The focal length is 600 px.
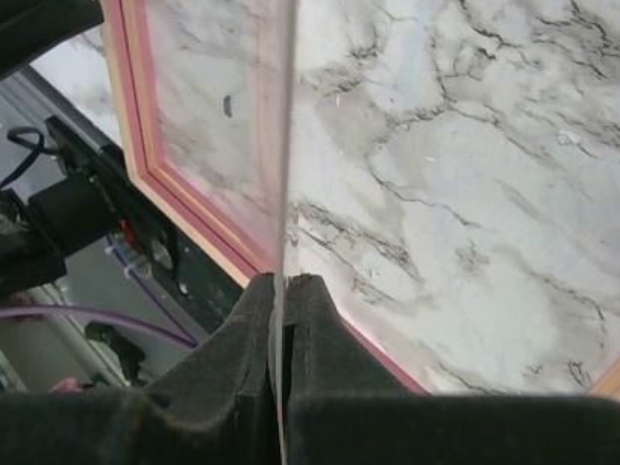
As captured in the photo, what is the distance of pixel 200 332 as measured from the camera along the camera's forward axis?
56.1 cm

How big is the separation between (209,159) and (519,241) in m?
0.210

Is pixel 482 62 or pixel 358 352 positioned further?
pixel 482 62

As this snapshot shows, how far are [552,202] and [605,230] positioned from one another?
1.9 cm

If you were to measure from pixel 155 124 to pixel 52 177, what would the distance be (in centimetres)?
30.9

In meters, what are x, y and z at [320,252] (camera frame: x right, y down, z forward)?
(0.006, 0.011, 0.333)

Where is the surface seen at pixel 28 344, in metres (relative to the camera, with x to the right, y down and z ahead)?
(-1.221, 0.484, 2.597)

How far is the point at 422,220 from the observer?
0.258 meters

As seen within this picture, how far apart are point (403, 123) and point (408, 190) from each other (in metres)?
0.032

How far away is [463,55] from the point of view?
0.197m

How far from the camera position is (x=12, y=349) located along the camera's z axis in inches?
101.11

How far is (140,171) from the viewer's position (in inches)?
16.79

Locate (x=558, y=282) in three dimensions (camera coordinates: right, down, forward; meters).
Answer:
(0.092, 0.018, 0.220)

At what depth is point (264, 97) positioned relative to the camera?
29.4 cm

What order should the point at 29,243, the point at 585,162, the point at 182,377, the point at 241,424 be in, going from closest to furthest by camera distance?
the point at 241,424 → the point at 182,377 → the point at 585,162 → the point at 29,243

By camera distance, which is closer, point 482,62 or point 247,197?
point 482,62

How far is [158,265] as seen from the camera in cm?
54.2

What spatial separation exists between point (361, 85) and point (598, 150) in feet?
0.318

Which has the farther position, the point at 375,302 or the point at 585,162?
the point at 375,302

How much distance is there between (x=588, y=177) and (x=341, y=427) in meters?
0.180

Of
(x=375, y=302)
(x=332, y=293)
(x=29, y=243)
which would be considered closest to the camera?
(x=375, y=302)

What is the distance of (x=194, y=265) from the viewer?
490mm

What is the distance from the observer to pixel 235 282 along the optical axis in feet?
1.426
